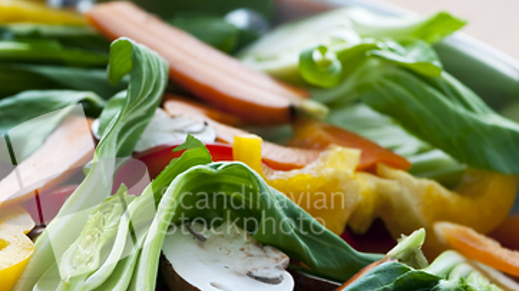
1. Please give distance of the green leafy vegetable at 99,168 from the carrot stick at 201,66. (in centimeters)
Around 13.6 cm
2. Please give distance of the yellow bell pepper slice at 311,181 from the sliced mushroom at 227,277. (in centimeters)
Around 7.2 cm
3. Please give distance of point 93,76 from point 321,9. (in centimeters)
Around 17.1 cm
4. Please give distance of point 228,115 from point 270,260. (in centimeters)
Around 13.4 cm
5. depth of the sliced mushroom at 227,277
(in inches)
Around 14.7 in
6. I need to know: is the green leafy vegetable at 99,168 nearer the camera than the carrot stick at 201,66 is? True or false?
True
